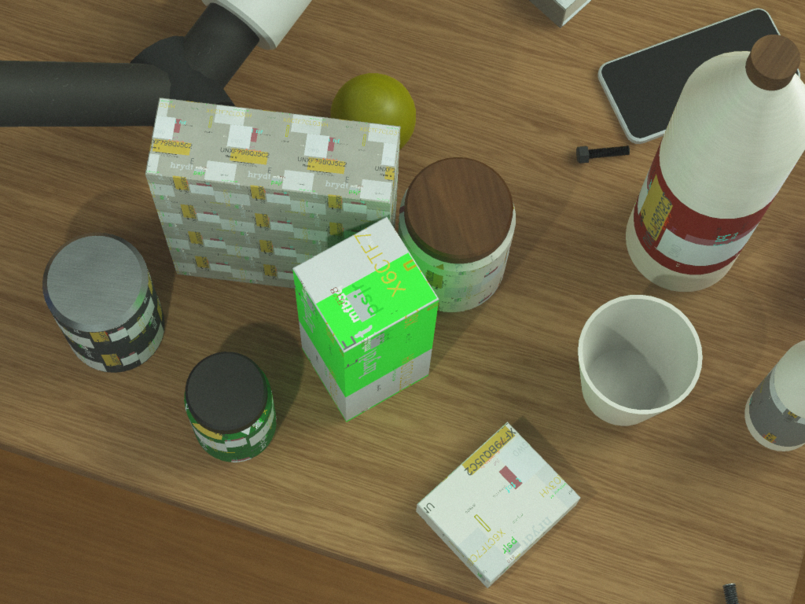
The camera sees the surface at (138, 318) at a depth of 3.8 ft.
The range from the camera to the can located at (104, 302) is 3.8 ft.
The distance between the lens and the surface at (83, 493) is 6.8 ft.
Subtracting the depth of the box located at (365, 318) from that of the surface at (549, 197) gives 0.7 ft.
